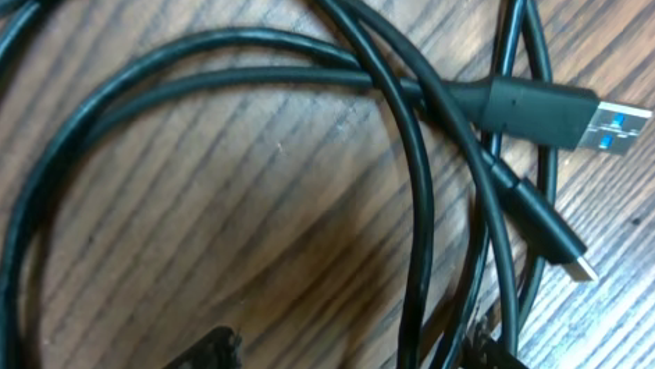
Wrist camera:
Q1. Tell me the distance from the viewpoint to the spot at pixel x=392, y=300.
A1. 0.121 metres.

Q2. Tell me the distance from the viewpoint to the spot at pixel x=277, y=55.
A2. 0.118 metres.

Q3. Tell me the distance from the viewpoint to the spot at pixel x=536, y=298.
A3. 0.119 metres.

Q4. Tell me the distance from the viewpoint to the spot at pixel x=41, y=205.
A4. 0.121 metres.

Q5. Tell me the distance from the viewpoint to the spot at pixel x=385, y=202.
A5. 0.119 metres.

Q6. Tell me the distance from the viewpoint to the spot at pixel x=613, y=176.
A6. 0.116 metres.

